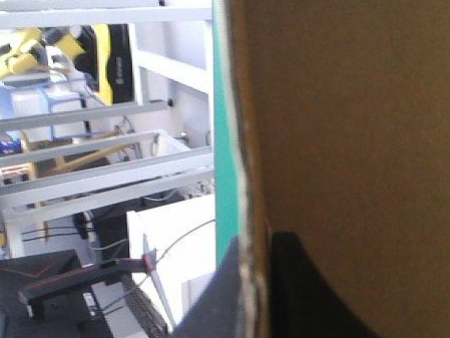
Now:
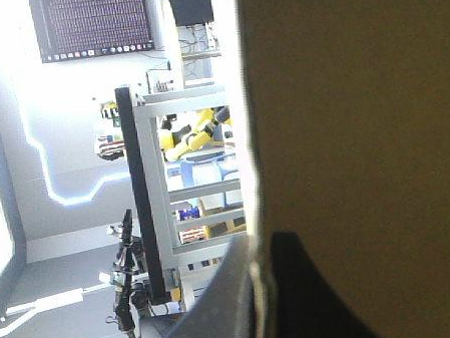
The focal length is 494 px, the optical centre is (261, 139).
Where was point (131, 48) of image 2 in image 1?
out of view
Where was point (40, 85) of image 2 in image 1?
out of view
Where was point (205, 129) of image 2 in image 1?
[31, 51]
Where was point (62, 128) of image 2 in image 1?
out of view
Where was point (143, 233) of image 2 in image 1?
out of view
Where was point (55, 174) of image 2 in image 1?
out of view
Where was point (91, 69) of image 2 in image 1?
out of view
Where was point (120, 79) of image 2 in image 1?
out of view
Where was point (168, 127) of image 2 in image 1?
out of view
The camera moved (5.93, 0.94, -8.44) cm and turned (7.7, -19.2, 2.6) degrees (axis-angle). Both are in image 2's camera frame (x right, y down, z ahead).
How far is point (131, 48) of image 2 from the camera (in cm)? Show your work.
Match in image 1: out of view, so can't triangulate
Depth ≈ 479.0 cm
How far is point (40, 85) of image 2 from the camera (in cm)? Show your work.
Match in image 1: out of view, so can't triangulate
Depth ≈ 465.7 cm
